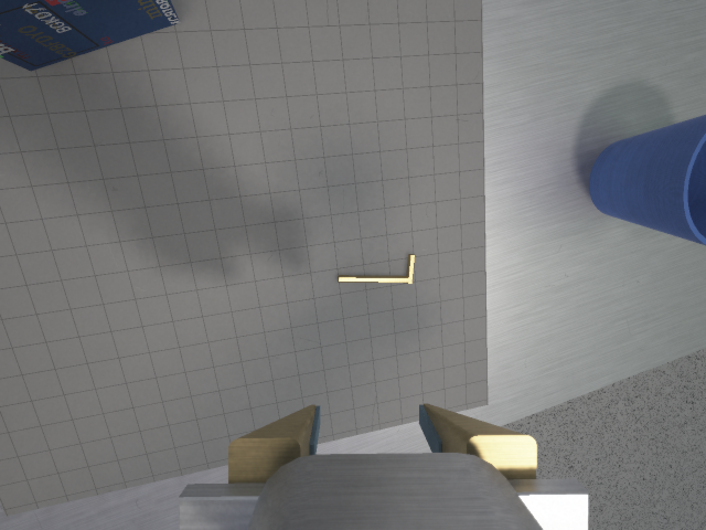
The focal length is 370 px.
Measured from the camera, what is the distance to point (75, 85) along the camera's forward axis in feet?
0.68

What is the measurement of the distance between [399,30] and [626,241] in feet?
0.81

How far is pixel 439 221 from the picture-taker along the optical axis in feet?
0.88

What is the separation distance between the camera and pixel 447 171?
261mm

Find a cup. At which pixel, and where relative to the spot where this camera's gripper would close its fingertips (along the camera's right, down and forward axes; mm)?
[656, 180], offset (181, -111, 81)

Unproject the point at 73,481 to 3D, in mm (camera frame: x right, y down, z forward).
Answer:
(-197, 153, 258)

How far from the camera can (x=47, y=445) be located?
248 mm

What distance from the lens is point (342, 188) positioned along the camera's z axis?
0.25m

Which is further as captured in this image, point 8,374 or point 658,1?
point 658,1

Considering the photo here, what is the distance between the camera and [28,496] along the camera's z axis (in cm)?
25.4

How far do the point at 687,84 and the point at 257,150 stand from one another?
1.091ft

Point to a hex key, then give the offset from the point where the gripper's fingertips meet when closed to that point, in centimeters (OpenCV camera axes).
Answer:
[382, 278], offset (1.5, -4.9, 12.0)

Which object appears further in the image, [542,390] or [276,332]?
[542,390]

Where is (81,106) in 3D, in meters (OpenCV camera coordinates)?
(-0.156, -0.091, 0.209)

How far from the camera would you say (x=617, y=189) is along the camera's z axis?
10.18 inches

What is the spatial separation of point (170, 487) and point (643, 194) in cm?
39.0

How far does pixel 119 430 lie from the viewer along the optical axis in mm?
256

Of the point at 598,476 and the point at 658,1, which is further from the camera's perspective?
the point at 598,476

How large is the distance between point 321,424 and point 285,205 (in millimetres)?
171
